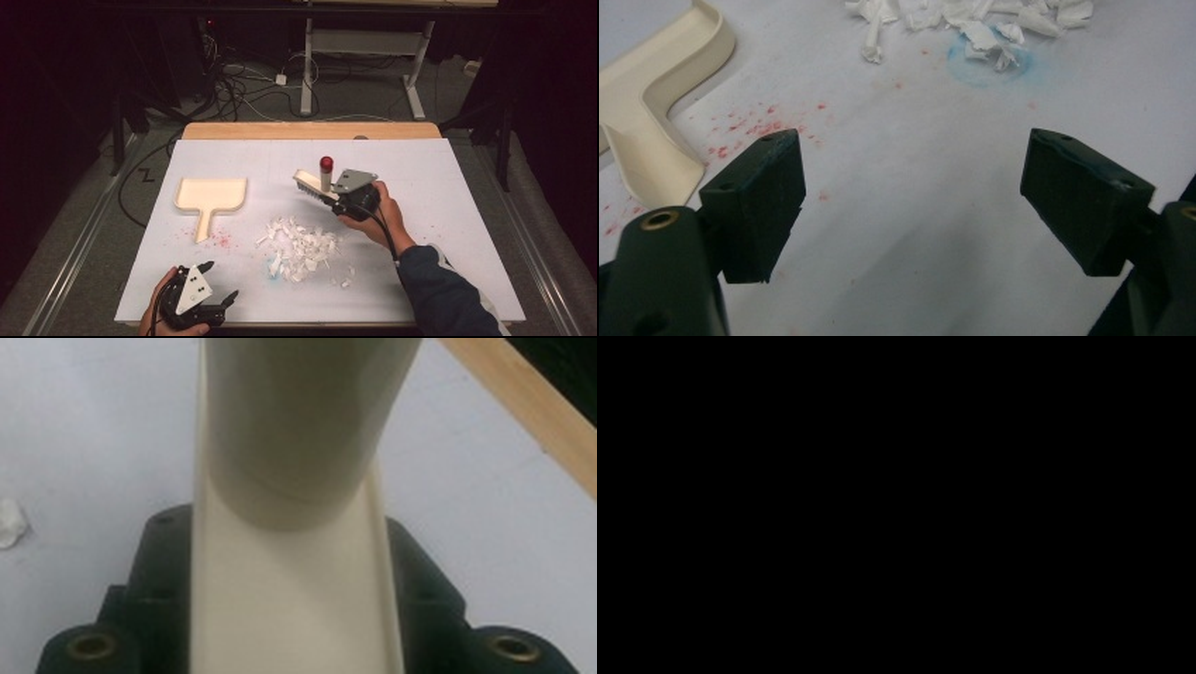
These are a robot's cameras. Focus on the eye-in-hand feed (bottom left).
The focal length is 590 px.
the spot at pixel 283,497 depth (from camera): 8.7 cm
depth reading for the handle at 297,661: 7.6 cm
camera distance difference the spot at pixel 41,549 vs the spot at pixel 221,471: 8.8 cm
the spot at pixel 391,653 camera range: 7.8 cm
depth to the spot at pixel 469,353: 38.7 cm
camera range to the spot at pixel 130,613: 7.8 cm
distance from camera to the spot at pixel 157,441: 22.3 cm
